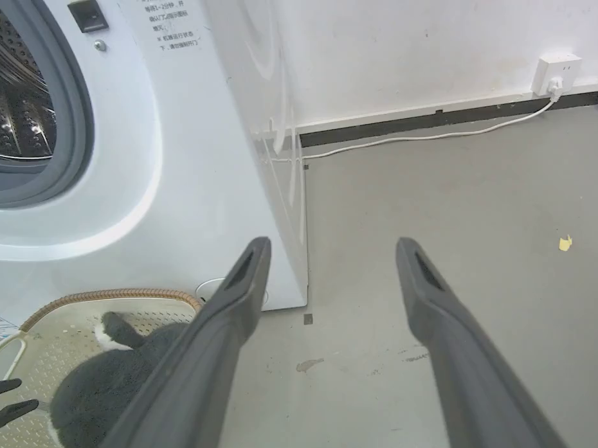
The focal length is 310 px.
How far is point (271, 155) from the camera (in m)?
0.40
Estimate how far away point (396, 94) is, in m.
0.82
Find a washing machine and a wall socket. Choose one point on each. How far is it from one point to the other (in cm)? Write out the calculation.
Washing machine: pixel (110, 166), depth ≈ 33.6 cm
Wall socket: pixel (559, 65), depth ≈ 76.1 cm
Difference across the image ≈ 88.2 cm
Depth difference = 76.1 − 33.6 = 42.5 cm
Total distance = √(difference across the image² + depth difference²) = √(88.2² + 42.5²) = 97.9 cm
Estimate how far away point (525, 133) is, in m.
0.82
